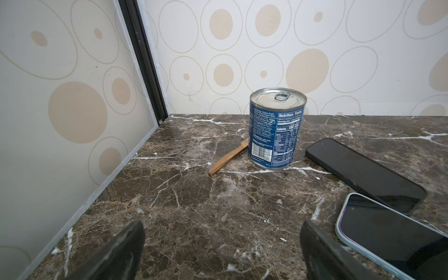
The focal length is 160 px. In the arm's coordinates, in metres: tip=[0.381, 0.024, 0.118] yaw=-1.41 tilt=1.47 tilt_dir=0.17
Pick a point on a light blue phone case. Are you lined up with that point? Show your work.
Light blue phone case: at (347, 241)
Going straight down, the gripper lands: below the picture
Gap right in the picture ≈ 0.139 m
Gap up in the picture ≈ 0.038 m
Picture right, in the arm's axes = (cos(yaw), sin(yaw)) = (cos(-1.41), sin(-1.41)) = (0.160, -0.987)
Picture up, in the arm's axes = (-sin(yaw), cos(yaw)) = (0.987, 0.160)
Move = gap right × picture right + gap up × picture up = 0.139 × (0.160, -0.987) + 0.038 × (0.987, 0.160) = (0.060, -0.131) m
Goal = tip + move = (0.381, 0.024) + (0.060, -0.131) = (0.441, -0.107) m
Length of the move = √(0.060² + (-0.131)²) = 0.144 m
Lined up (within 0.02 m)? 0.144 ≥ 0.02, so no
